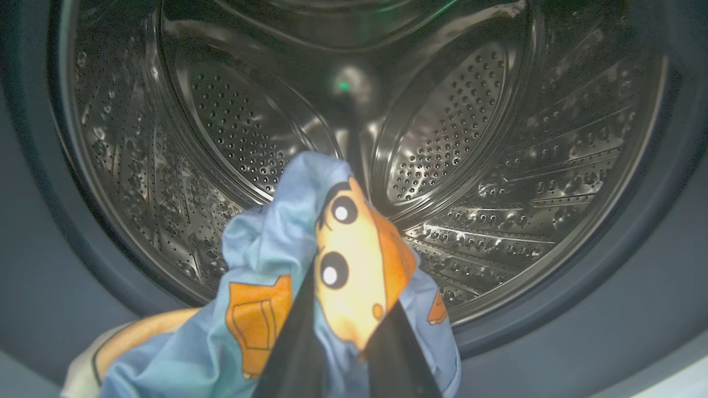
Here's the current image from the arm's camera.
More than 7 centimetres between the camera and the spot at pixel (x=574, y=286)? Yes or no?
yes
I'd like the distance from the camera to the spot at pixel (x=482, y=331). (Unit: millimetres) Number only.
209
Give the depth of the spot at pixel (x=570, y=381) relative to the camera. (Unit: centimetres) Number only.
15.4
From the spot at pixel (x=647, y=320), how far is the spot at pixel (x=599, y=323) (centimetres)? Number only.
2.6
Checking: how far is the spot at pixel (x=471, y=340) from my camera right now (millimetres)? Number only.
210
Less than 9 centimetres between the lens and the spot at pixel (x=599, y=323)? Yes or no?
no
